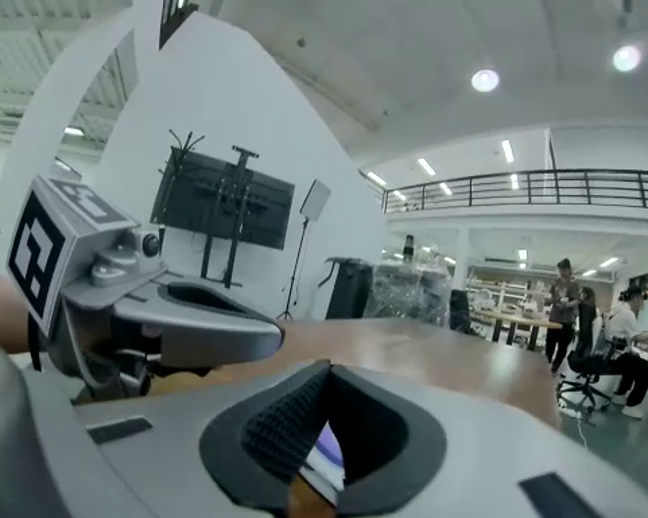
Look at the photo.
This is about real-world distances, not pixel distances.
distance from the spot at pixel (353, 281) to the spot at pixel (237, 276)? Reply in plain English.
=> Close to 3.9 ft.
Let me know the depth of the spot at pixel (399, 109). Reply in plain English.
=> I'd say 16.1 ft.
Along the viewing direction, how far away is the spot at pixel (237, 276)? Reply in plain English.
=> Estimated at 6.7 ft.
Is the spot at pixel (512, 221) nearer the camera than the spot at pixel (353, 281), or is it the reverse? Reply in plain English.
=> The spot at pixel (353, 281) is nearer.
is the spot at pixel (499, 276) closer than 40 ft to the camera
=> Yes.
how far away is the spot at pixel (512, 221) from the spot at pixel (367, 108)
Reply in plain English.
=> approx 16.3 ft
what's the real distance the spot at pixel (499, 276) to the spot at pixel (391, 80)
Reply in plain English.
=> It's about 20.5 ft.
